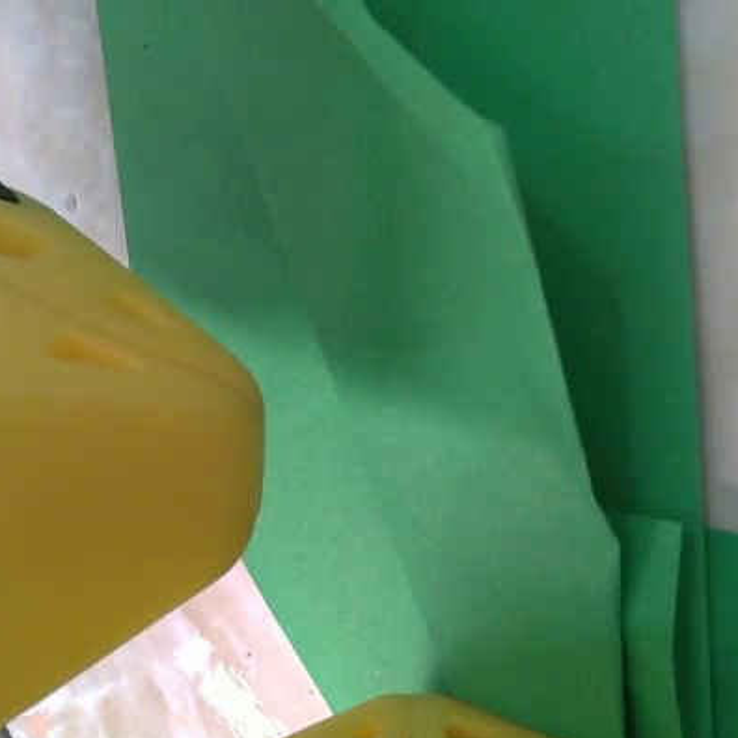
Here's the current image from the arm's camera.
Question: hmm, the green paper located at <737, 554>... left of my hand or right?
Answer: right

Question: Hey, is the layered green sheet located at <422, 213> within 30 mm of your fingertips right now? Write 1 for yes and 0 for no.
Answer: 0

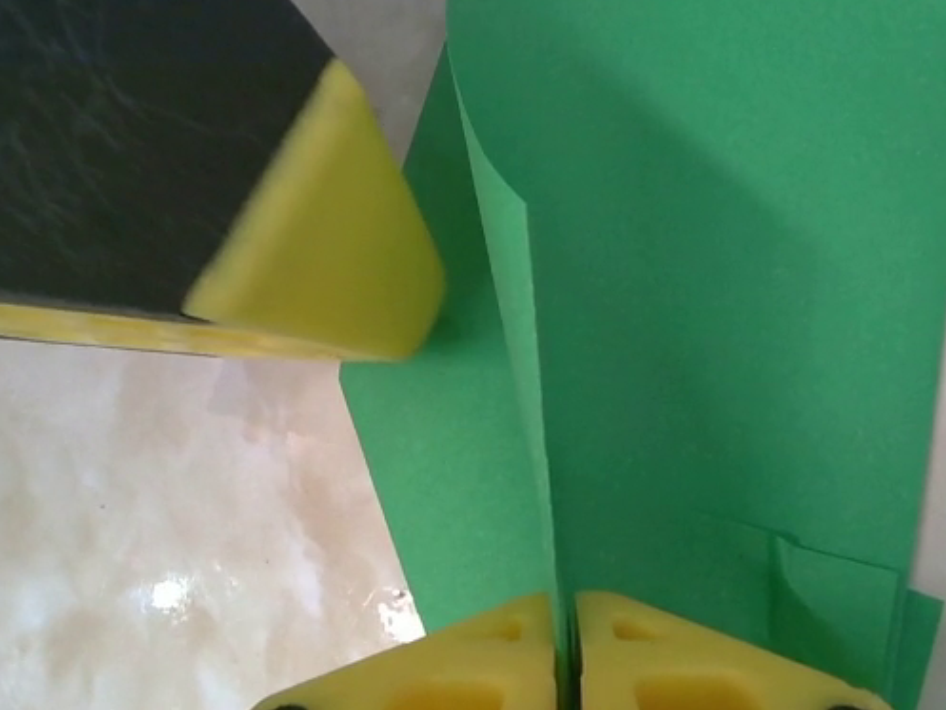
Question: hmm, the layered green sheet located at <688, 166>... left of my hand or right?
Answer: right

